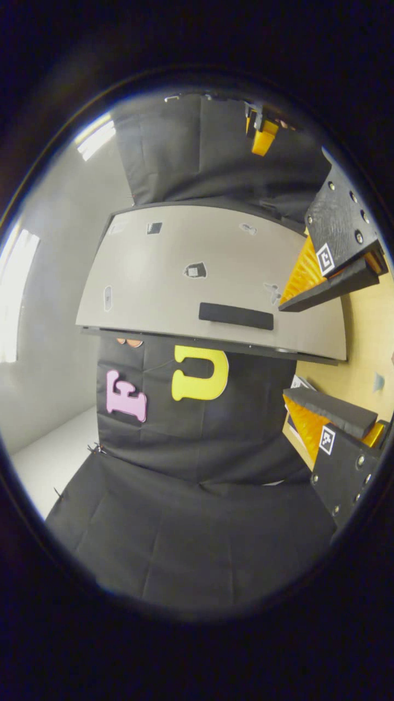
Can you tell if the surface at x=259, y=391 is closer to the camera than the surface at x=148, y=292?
No.
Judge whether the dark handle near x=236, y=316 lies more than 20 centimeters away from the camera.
Yes.
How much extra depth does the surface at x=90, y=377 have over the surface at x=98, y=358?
164.2 centimeters.
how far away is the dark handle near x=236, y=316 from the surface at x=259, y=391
67.4 centimeters.
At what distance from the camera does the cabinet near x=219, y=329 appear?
35.9 centimeters.
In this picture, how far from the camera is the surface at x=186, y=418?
93.9 centimeters.
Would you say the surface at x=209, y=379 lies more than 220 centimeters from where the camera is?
No.
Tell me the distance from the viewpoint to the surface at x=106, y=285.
37.9 centimeters.
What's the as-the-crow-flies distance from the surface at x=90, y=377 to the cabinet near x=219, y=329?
345.7 centimeters.
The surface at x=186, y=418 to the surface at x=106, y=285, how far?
81.6 centimeters.
